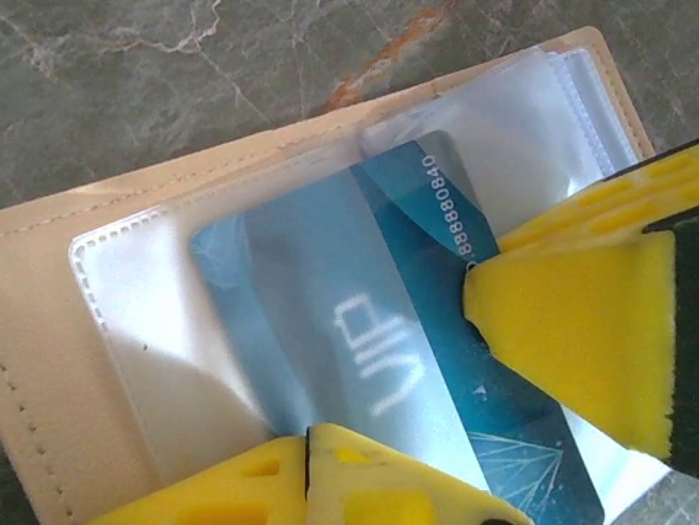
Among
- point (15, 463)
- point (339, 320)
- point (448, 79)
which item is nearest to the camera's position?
point (15, 463)

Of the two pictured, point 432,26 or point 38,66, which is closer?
point 38,66

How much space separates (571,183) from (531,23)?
47 millimetres

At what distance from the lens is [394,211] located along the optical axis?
105 mm

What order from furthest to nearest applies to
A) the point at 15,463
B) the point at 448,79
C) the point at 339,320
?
the point at 448,79, the point at 339,320, the point at 15,463

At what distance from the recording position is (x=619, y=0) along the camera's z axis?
174 mm

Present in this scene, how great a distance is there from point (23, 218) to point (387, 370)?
0.064m

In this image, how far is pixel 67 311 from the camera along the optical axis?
0.273 ft

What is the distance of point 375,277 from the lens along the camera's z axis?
4.03 inches

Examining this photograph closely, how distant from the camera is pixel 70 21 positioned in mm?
93

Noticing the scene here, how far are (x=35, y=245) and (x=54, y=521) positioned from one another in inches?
1.58

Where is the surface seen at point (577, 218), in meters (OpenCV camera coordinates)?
(0.041, -0.008, 0.105)

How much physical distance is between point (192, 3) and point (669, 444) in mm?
109

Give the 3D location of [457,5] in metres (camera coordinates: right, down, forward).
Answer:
(0.026, -0.063, 0.140)

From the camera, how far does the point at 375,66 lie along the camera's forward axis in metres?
0.124

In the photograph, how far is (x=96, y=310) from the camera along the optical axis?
0.085 meters

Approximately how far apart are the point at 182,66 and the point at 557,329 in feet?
0.261

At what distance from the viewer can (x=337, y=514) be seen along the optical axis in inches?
2.60

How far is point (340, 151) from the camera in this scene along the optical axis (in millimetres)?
111

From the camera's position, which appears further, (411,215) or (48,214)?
(411,215)

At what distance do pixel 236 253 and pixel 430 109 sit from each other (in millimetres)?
55

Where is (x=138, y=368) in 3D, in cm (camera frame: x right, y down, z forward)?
(-3.3, 1.6, 8.6)

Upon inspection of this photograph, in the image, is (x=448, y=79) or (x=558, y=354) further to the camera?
(x=448, y=79)
